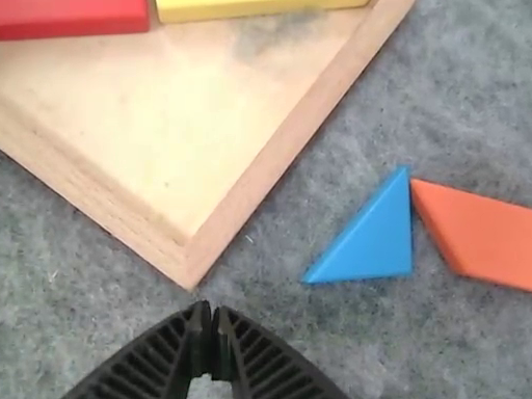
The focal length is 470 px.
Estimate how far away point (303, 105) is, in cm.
15.0
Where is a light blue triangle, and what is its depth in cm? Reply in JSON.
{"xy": [372, 238], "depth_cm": 14.8}
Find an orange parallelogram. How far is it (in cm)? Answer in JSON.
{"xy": [490, 238], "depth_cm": 15.0}
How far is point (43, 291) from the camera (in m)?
0.147
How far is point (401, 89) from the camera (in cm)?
16.1
